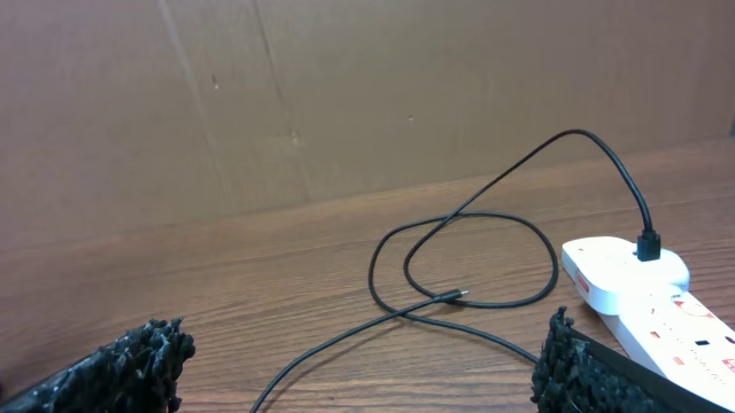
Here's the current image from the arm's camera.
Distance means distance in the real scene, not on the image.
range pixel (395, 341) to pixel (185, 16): 21 inches
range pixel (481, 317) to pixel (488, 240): 5 inches
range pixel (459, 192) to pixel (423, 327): 11 inches
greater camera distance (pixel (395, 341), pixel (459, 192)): pixel (459, 192)
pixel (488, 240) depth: 18 inches
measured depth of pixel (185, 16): 22 inches
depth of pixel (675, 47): 20 inches
